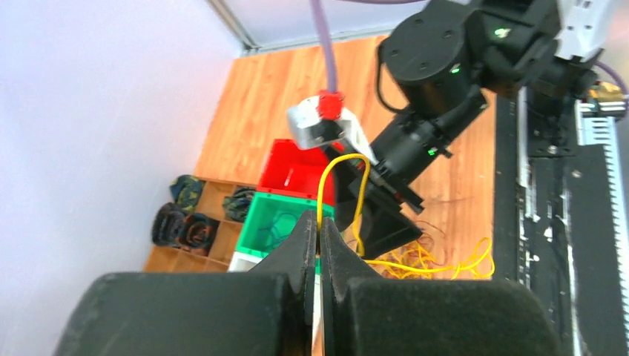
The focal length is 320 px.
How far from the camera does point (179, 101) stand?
2.635 ft

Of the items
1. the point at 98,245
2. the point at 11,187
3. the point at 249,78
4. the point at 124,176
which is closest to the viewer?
the point at 11,187

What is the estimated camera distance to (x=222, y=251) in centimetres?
68.9

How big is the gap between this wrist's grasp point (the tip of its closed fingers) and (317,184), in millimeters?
532

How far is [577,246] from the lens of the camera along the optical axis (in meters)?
0.462

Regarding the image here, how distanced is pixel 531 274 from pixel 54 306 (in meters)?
0.811

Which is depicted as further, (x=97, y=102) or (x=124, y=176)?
(x=124, y=176)

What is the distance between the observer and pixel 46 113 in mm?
554

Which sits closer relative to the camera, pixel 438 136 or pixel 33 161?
pixel 438 136

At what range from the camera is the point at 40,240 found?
1.813 feet

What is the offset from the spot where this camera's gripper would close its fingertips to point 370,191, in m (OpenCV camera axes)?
(0.044, -0.009, 0.129)

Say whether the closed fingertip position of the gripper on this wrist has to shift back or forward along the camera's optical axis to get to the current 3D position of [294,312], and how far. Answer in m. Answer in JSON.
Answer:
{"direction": "back", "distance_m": 0.102}

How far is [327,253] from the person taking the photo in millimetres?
96

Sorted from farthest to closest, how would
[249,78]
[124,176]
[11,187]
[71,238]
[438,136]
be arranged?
1. [249,78]
2. [124,176]
3. [71,238]
4. [11,187]
5. [438,136]

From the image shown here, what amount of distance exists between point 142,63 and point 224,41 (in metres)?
0.288

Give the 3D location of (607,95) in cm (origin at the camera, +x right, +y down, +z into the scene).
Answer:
(47.4, -14.2, 52.1)

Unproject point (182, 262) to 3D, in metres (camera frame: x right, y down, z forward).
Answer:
(-0.302, 0.179, 0.701)

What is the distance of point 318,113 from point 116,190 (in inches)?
23.51

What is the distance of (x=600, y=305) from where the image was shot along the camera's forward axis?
427mm

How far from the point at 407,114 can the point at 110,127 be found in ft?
2.048

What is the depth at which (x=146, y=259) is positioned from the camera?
0.735 meters

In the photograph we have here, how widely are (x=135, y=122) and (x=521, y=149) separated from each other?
772mm

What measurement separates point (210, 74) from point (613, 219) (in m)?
0.918

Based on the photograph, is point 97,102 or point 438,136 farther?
point 97,102

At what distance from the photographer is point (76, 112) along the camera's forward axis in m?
0.595

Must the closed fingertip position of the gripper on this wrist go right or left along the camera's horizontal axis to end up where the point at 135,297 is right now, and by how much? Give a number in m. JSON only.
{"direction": "left", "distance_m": 0.018}

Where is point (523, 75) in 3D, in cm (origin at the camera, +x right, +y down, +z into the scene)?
(17.3, -9.0, 27.0)
